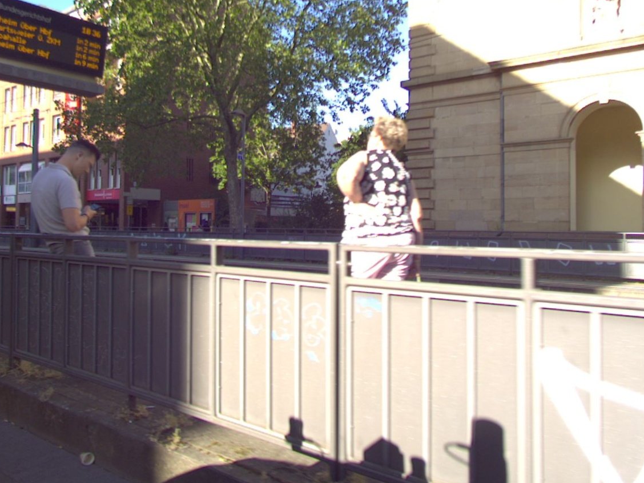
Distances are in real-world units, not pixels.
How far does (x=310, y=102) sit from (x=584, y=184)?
13.6 meters

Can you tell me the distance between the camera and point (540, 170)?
57.9 feet

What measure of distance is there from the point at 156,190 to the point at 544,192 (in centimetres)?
2792

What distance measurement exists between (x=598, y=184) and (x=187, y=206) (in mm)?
25424

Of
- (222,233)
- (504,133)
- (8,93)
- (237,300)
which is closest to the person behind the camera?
(222,233)

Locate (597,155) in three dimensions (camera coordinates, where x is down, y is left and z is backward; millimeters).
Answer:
(-2857, -9265, -19995)

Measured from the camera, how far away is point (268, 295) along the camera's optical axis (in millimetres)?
11189

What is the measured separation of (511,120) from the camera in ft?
59.4

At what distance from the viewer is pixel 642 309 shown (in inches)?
366

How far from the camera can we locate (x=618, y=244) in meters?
1.70

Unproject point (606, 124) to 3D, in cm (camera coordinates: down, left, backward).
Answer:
(-386, -951, -1982)

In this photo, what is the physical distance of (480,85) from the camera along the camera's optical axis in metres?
18.9

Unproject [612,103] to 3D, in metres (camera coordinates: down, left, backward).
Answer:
(-3.94, -8.46, -17.24)

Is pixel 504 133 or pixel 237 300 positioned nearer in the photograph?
pixel 237 300

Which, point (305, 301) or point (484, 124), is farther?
point (484, 124)

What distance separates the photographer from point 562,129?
17.2 meters

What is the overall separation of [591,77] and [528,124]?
2.09m

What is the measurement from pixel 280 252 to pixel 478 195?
277 inches

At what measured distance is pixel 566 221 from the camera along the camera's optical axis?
17.3 metres

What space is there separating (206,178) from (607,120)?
29.5 metres

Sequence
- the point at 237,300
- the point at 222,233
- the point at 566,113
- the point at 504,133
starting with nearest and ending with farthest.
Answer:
the point at 222,233, the point at 237,300, the point at 566,113, the point at 504,133

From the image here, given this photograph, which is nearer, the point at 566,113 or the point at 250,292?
the point at 250,292

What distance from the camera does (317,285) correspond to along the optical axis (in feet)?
42.4
